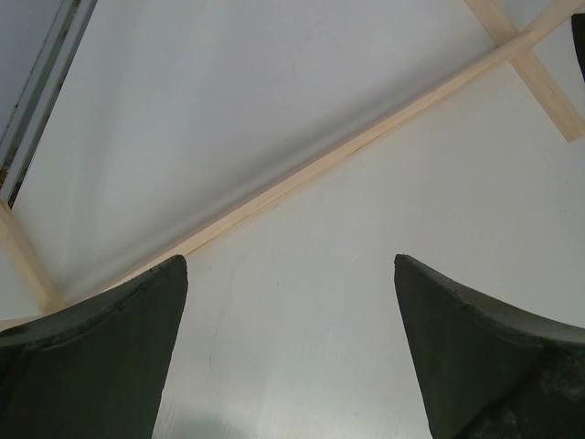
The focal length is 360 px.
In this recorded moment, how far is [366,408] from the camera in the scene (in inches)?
13.91

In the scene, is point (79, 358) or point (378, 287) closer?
point (79, 358)

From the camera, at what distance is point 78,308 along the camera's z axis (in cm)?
9.1

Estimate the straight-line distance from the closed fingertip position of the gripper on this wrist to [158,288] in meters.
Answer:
0.054

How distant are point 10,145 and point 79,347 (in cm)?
40.1

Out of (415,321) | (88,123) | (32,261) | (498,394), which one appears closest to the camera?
(498,394)

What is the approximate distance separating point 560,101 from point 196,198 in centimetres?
45.3

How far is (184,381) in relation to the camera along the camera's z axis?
335 mm

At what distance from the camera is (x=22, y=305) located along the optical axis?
0.327 metres

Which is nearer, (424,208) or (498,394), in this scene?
(498,394)

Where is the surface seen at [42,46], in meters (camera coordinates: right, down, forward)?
(-0.292, -0.201, 0.407)

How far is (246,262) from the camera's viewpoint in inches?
14.22

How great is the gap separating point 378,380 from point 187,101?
0.354 metres

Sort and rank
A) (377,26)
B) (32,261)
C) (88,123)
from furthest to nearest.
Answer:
1. (377,26)
2. (88,123)
3. (32,261)

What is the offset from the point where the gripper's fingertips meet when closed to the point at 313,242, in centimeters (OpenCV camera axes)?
(2.1, 0.5, 22.4)

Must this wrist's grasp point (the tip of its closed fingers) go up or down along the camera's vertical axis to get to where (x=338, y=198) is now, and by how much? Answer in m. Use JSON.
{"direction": "up", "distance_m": 0.042}

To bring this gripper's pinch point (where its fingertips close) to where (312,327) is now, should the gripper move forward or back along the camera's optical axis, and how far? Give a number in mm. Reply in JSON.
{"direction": "forward", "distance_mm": 210}

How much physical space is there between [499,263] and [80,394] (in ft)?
1.395

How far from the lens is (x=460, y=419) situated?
92 mm

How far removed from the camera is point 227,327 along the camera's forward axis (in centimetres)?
34.8

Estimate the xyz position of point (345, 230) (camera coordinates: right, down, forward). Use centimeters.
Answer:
(5.3, 1.0, 38.0)

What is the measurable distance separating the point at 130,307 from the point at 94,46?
1.289ft

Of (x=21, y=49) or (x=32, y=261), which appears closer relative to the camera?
(x=32, y=261)

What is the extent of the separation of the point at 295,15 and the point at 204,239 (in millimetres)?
287

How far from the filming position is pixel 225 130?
38.2 cm

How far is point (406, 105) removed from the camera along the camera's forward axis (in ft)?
1.264

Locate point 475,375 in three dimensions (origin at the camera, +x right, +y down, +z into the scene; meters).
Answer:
(0.043, 0.037, 0.083)
